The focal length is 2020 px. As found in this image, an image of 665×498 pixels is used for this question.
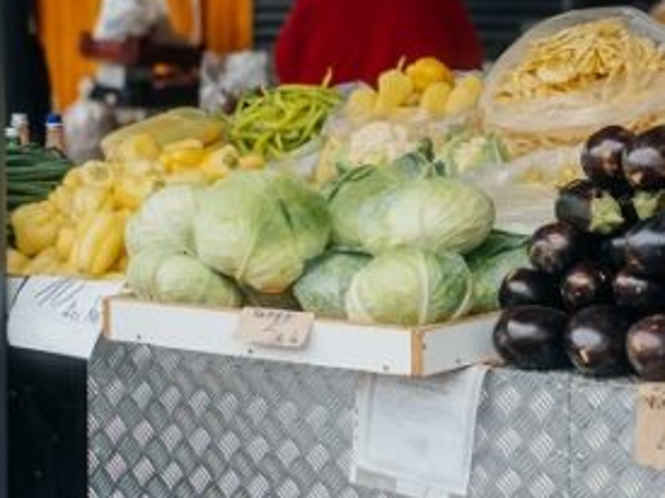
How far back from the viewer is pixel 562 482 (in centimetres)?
401

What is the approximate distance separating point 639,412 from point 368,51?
16.3ft

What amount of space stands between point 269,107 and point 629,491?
2203 millimetres

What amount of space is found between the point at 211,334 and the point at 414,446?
0.51m

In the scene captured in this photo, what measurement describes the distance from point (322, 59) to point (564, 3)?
3544 millimetres

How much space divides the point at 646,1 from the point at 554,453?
28.2ft

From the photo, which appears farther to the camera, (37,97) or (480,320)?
(37,97)

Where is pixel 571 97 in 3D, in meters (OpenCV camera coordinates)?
(0.62, -0.39, 5.19)

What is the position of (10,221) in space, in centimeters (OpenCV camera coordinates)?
(-81, -7, 513)

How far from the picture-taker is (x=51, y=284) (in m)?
4.77

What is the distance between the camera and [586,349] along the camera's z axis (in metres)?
3.96

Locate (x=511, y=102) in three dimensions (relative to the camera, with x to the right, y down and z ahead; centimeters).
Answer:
(47, -38, 528)

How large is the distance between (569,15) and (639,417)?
2032mm

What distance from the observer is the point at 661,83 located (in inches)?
204

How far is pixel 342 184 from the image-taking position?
15.3 feet

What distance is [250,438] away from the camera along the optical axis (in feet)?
14.7

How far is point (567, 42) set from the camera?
5.38 meters

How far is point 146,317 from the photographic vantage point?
4426 mm

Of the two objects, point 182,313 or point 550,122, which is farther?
point 550,122

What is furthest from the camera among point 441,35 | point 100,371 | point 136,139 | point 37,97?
point 37,97

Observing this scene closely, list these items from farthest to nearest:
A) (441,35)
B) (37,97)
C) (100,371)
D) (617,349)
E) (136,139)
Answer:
(37,97), (441,35), (136,139), (100,371), (617,349)

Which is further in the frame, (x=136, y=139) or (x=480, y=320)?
(x=136, y=139)

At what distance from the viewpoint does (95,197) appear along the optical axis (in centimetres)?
502
